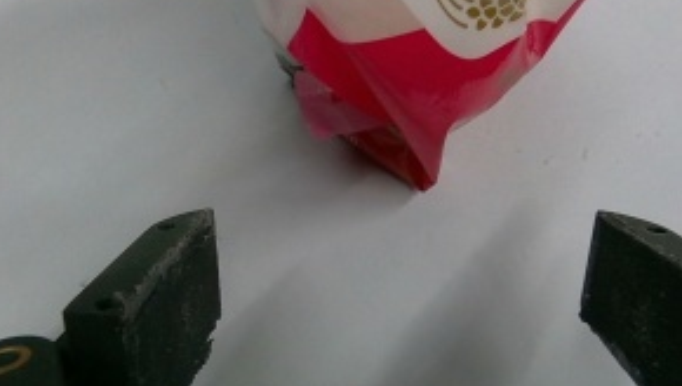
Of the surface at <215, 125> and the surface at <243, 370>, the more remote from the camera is the surface at <215, 125>.
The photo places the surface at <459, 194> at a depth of 0.14 meters.
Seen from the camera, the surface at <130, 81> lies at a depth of 0.15 meters.
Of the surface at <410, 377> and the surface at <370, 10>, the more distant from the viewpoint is the surface at <410, 377>.
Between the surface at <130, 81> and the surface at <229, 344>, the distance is 0.08 meters.
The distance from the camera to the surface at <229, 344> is 0.11 meters.
